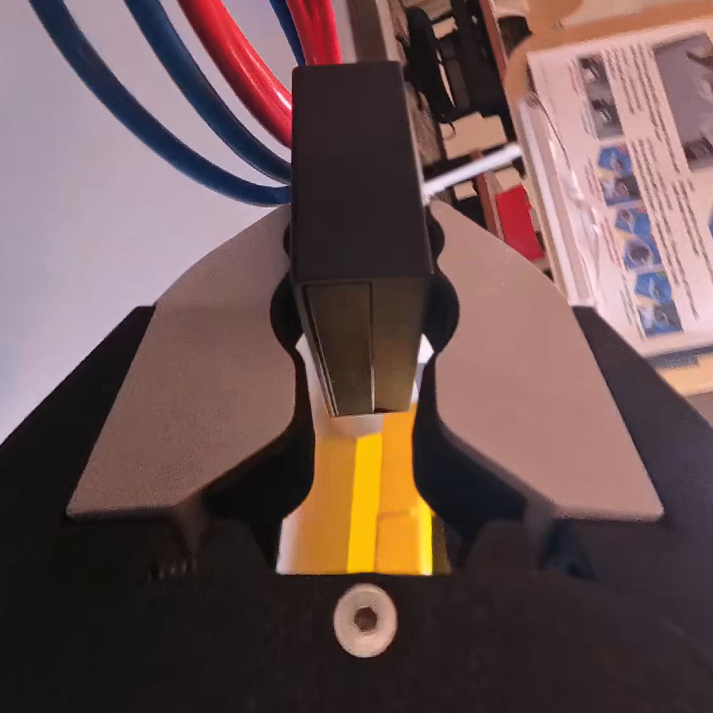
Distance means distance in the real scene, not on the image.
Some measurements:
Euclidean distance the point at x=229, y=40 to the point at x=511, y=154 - 44.9cm.
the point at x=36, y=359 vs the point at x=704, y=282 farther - The point at x=704, y=282.
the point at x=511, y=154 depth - 49.0cm.
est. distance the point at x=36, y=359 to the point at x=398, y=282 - 13.2cm.
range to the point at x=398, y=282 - 8.6cm.
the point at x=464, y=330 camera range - 8.9cm.
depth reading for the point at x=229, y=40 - 10.2cm.
